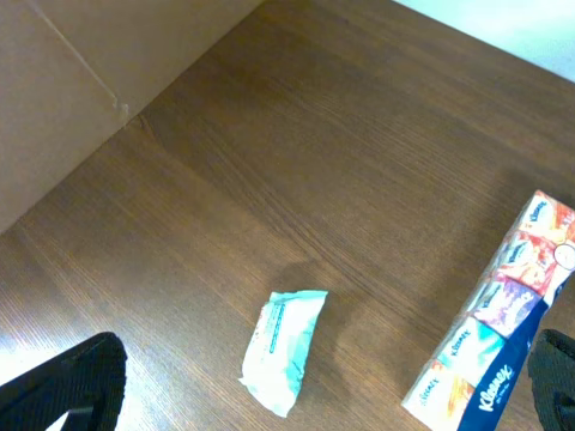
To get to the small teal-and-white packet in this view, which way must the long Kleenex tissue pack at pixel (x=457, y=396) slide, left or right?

left

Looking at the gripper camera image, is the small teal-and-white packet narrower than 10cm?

Yes

